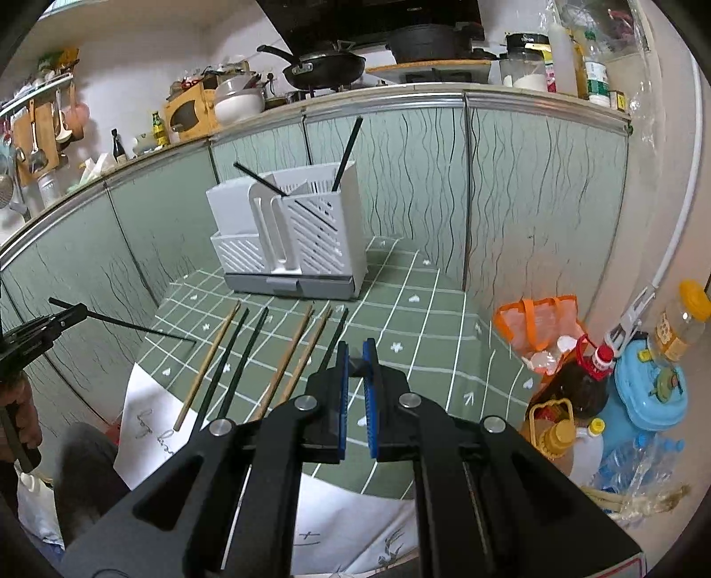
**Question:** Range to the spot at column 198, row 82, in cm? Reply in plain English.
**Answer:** The distance between the lens and the spot at column 198, row 82 is 87.1 centimetres.

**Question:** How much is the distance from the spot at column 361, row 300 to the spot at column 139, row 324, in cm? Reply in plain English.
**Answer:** The distance separating the spot at column 361, row 300 and the spot at column 139, row 324 is roughly 80.1 centimetres.

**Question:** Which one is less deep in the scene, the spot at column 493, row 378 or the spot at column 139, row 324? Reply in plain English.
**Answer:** In the comparison between the spot at column 493, row 378 and the spot at column 139, row 324, the closer to the camera is the spot at column 493, row 378.

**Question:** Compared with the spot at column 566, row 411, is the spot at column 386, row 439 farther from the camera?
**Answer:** no

